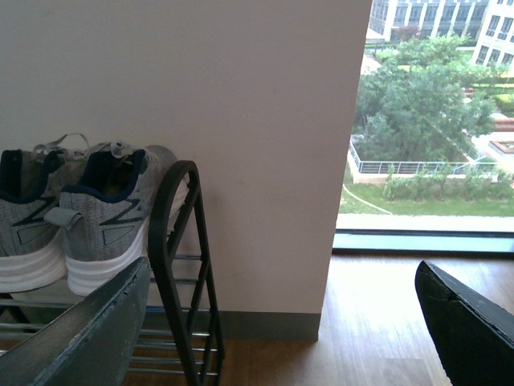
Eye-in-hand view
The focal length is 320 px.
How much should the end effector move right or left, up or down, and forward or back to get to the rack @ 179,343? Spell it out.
Four inches left; twelve inches down; seven inches forward
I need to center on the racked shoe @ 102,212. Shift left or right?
Left
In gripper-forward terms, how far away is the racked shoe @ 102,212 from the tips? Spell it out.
Six inches
